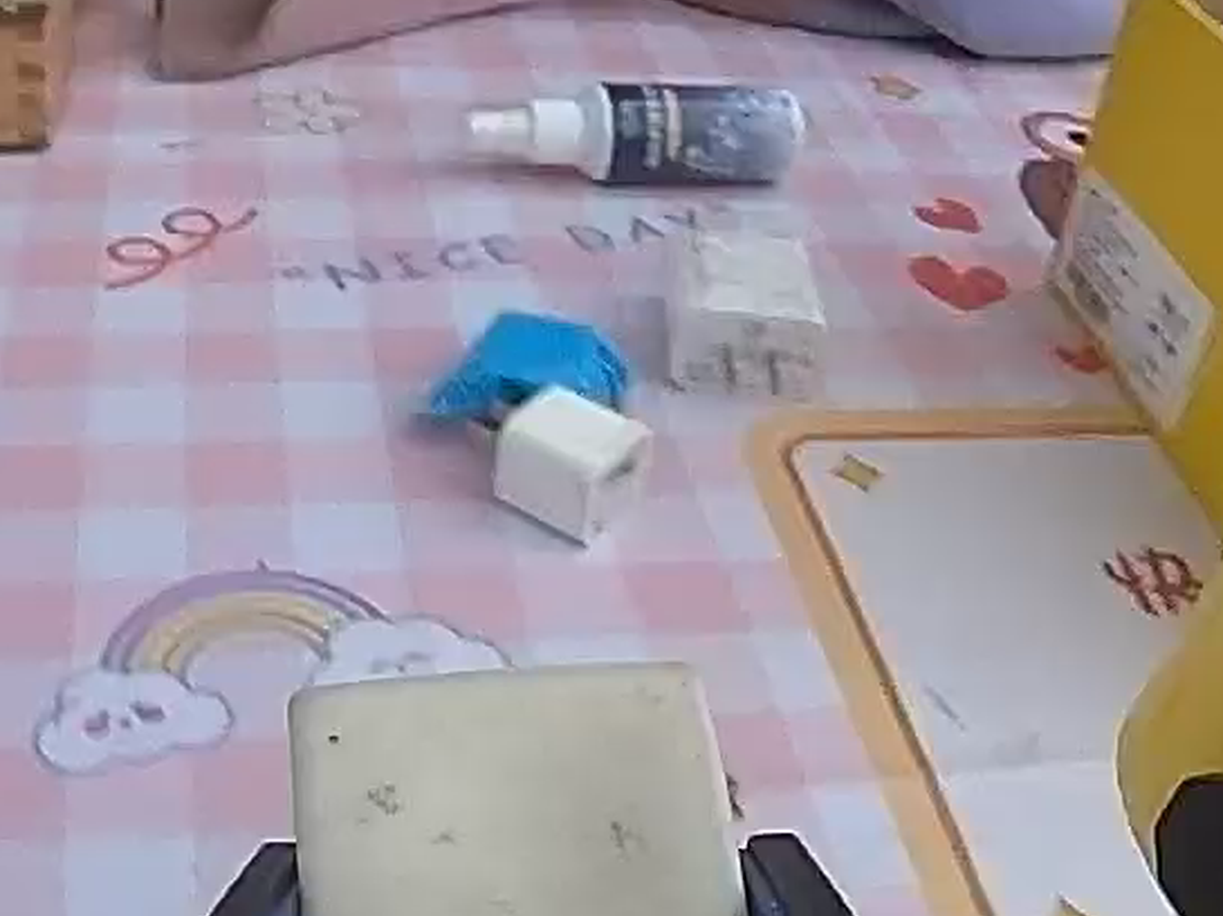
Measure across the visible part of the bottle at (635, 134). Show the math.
Actual span ≈ 11.4 cm
Edges: (470, 134), (802, 134)
Span in the image = 802 − 470 = 332 px
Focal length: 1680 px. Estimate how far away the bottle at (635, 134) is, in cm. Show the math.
Depth = focal length × actual span ÷ span in the image = 1680 × 11.4 ÷ 332 = 57.7 cm
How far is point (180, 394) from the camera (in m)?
0.448
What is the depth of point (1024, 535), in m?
0.439
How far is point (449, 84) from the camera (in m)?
0.619
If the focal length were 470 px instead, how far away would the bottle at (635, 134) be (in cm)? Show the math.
Depth = focal length × actual span ÷ span in the image = 470 × 11.4 ÷ 332 = 16.1 cm
